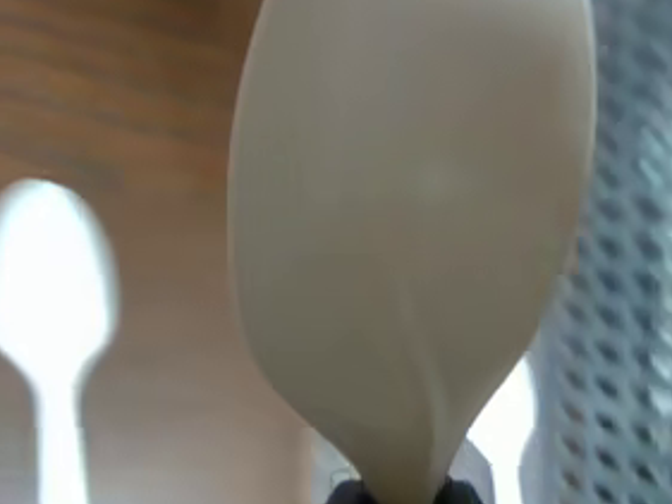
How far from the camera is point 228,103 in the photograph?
0.28m

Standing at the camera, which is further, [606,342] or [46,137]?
[606,342]

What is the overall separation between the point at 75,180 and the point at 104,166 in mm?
10

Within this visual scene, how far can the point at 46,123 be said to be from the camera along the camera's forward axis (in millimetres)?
265

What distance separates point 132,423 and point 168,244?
2.48 inches

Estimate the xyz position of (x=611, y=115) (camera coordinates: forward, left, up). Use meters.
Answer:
(0.290, -0.105, 0.052)

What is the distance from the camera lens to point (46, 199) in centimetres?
26.5

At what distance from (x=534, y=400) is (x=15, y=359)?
19.7 centimetres

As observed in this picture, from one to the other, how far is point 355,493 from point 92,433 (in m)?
0.20

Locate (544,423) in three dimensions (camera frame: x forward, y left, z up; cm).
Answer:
(31.9, -8.7, -7.2)

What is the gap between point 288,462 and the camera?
29.0cm

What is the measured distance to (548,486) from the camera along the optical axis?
0.32 m

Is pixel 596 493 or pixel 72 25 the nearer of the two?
pixel 72 25

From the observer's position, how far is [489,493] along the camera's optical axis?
1.026ft

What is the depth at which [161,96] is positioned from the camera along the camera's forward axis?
276 mm

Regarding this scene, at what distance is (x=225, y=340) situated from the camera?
283mm

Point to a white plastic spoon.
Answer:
(412, 175)
